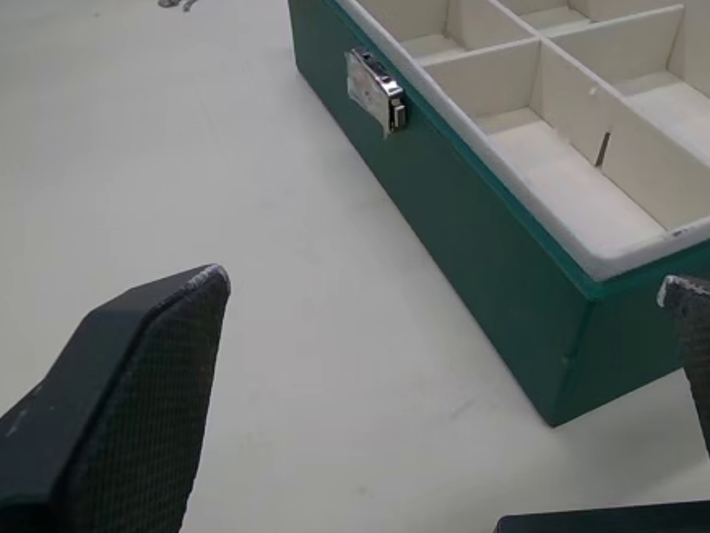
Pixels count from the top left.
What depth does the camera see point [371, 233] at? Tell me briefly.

From the lens, point [371, 233] is about 23.7 cm away.

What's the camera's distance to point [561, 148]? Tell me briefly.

Seen from the camera, point [561, 148] lies at a depth of 25.9 cm.

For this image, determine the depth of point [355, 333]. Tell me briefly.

Point [355, 333] lies at roughly 20.6 cm from the camera.

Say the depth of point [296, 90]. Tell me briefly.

Point [296, 90] is at a depth of 30.8 cm.

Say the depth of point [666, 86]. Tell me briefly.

The camera sees point [666, 86] at a depth of 28.6 cm.

